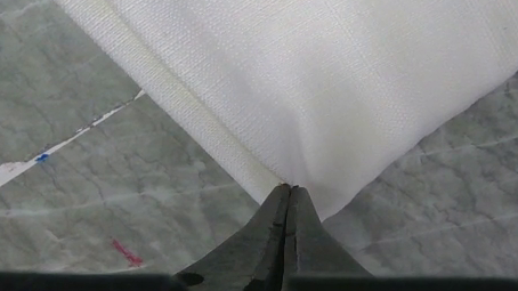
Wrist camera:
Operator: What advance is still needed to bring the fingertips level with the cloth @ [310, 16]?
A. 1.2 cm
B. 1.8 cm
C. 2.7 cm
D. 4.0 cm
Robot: D
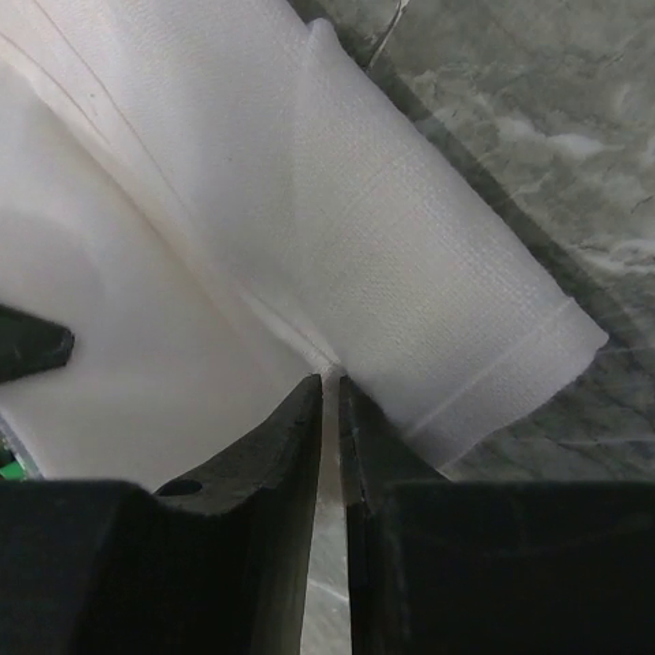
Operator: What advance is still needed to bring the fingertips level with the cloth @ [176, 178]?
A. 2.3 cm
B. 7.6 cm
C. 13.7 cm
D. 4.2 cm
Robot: D
